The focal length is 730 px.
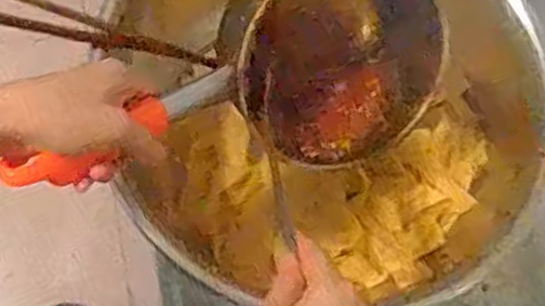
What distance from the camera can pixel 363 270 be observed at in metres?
0.680

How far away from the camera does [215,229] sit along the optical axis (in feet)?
2.300

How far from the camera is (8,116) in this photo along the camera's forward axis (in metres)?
0.381

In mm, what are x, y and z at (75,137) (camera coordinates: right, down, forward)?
(-111, -8, 400)

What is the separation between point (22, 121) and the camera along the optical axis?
0.384m

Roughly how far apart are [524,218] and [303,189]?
0.195 meters

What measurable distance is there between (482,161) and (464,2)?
0.152 metres

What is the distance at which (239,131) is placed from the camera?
28.48 inches

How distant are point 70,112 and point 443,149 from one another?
0.418 meters

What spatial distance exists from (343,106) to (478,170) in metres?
0.168

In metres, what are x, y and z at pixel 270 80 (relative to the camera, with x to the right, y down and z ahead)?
(-0.002, -0.061, 0.608)

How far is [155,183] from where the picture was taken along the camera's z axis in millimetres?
714

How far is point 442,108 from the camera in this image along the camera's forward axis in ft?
2.385

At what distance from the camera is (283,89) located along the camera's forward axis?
611mm

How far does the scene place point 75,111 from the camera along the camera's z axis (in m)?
0.399

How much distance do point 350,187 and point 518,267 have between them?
0.207m

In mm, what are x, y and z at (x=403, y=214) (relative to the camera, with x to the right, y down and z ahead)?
(119, 56, 698)
